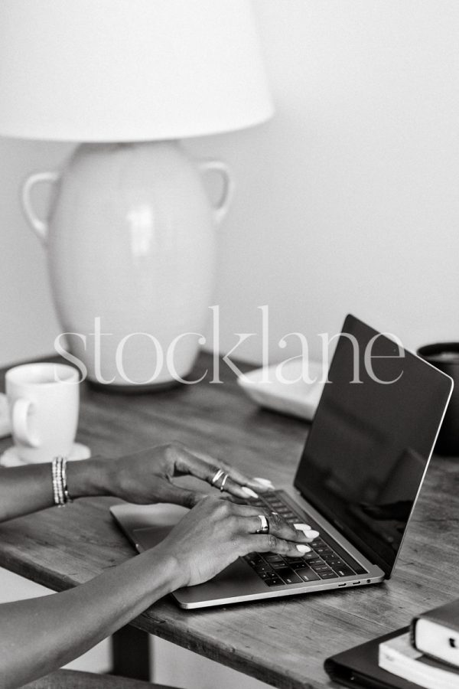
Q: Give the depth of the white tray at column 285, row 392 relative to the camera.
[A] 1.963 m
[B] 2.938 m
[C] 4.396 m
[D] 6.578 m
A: A
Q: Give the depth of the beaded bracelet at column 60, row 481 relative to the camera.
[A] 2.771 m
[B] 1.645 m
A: B
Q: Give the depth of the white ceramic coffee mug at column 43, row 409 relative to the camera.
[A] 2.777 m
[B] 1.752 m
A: B
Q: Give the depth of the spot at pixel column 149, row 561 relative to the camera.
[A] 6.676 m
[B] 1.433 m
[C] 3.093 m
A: B
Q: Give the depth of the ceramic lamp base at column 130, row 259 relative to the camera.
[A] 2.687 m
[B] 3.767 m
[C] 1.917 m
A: C
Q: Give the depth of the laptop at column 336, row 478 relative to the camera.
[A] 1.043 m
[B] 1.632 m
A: B
